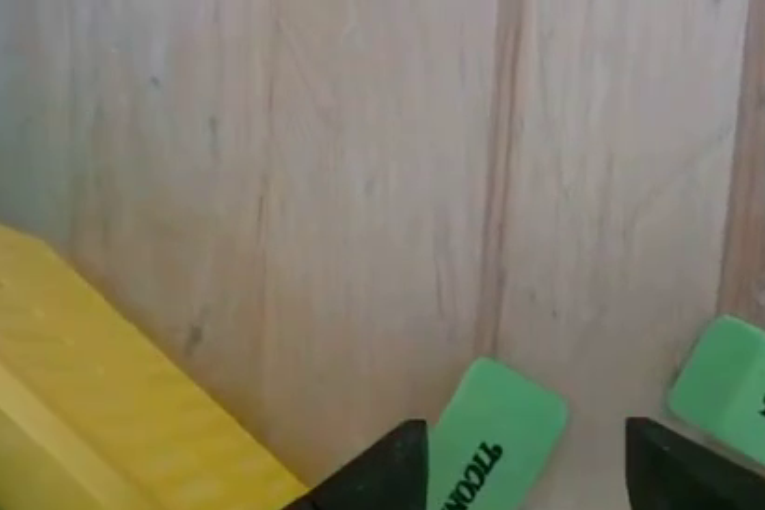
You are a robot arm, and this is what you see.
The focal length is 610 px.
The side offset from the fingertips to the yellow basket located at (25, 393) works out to 79 millimetres to the left.
